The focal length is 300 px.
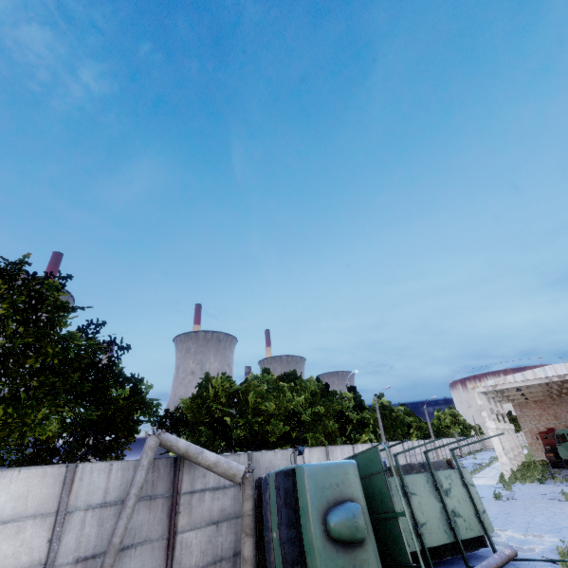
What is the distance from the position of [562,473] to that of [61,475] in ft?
137

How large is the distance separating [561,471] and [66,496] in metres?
43.2

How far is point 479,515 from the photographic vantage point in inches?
438

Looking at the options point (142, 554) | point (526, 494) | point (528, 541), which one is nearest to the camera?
point (142, 554)

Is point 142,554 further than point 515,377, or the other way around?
point 515,377

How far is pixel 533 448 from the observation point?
138 feet

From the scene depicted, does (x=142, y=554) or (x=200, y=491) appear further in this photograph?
(x=200, y=491)

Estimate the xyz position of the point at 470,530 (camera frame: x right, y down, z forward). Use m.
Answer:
(6.55, 8.69, 10.77)

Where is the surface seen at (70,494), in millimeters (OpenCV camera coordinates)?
(-4967, 4919, 7049)

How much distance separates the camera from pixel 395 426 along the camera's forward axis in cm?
4807

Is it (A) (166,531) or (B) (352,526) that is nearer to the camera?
(B) (352,526)

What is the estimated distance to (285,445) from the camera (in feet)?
56.5

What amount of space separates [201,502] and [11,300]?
26.1 feet

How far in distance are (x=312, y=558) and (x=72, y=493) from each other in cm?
582

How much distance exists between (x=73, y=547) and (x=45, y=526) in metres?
0.79

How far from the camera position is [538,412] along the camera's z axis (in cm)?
4314

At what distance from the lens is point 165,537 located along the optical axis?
8.30 m

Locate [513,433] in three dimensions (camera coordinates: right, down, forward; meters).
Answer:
(32.43, 21.35, 43.38)

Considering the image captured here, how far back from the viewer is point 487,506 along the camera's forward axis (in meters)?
18.2

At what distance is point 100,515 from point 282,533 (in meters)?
4.57

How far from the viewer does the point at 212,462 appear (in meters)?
9.14

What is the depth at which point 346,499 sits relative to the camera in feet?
26.4

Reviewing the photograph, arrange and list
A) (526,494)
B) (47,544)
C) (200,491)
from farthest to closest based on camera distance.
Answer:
1. (526,494)
2. (200,491)
3. (47,544)
